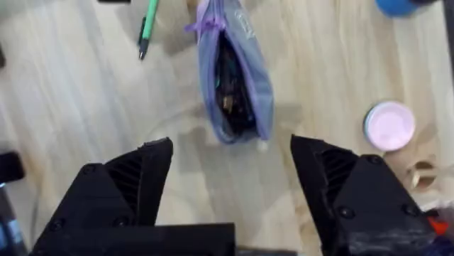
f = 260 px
Grasp planning: width of the pink round lid at (390, 124) (inches)? 3.3
How much distance separates the camera from the pink round lid at (390, 124) (inches)? 17.0
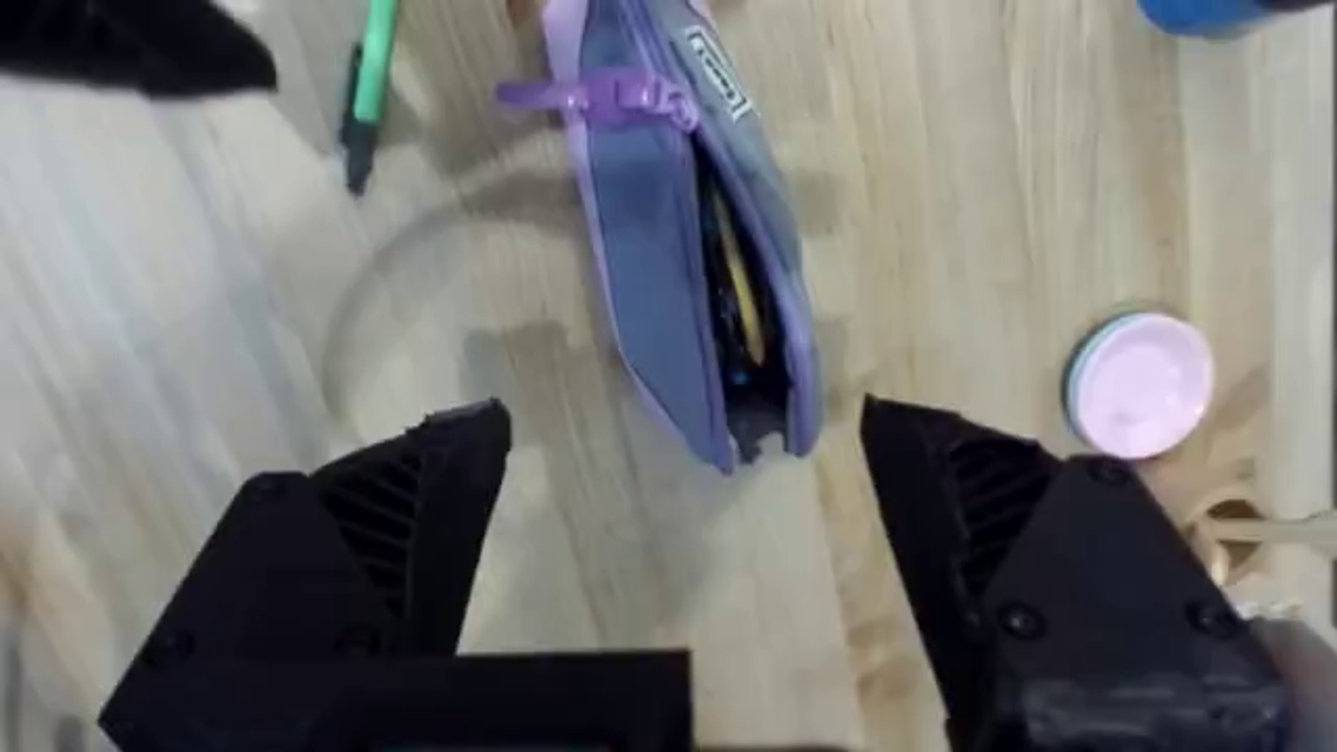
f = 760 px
How much distance separates the camera from the pink round lid at (1139, 387) (inches)? 16.5
